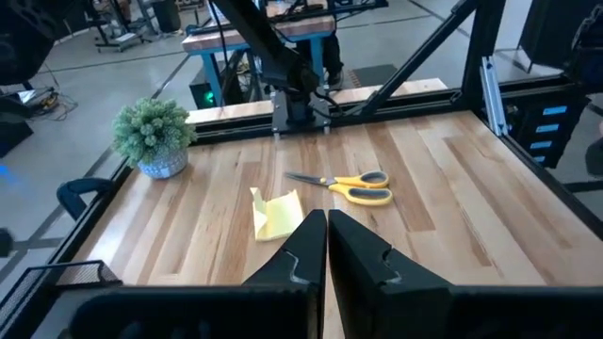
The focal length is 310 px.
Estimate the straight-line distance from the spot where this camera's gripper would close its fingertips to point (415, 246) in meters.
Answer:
0.34

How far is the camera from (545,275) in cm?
35.2

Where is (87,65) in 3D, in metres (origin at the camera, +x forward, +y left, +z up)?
(4.776, 3.420, 1.690)

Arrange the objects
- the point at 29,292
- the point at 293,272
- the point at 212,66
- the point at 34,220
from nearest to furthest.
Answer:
the point at 293,272 → the point at 29,292 → the point at 212,66 → the point at 34,220

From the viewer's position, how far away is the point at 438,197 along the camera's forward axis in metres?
0.47

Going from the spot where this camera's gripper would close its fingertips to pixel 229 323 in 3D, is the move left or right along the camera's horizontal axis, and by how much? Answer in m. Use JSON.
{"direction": "left", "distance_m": 0.019}

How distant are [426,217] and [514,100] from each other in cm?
40.4

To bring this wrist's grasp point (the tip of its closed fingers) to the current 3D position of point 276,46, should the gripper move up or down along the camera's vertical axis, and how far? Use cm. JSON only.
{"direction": "up", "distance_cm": 25.5}

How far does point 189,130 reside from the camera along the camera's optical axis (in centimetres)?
59.7

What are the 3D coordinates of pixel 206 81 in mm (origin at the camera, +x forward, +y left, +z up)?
(2108, 669, 629)

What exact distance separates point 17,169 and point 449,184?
11.333ft

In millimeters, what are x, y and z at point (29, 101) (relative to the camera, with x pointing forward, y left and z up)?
(3561, 3227, 838)

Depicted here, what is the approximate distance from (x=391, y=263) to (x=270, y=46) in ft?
1.84

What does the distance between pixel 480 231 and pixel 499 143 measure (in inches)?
9.15

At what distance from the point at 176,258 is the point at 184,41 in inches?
58.66

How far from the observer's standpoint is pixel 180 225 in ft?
1.65

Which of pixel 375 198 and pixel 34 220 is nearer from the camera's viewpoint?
pixel 375 198

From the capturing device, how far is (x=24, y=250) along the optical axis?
1805 millimetres

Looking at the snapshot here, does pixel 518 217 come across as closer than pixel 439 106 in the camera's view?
Yes

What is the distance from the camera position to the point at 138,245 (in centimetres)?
47.8

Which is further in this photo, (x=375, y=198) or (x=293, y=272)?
(x=375, y=198)

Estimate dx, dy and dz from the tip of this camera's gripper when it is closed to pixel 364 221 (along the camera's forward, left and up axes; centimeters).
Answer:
(34.5, -8.0, -5.5)

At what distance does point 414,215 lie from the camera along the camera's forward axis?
45.1 cm

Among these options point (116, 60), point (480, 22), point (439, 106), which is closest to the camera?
point (480, 22)

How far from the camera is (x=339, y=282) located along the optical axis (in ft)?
0.29

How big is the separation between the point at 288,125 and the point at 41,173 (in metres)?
2.80

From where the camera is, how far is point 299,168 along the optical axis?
58.1 centimetres
